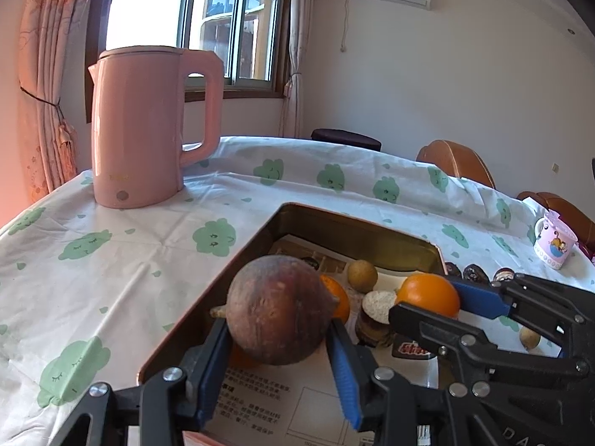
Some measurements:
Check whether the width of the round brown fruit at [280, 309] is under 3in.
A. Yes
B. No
A.
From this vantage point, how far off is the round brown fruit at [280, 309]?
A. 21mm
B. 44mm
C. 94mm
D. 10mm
C.
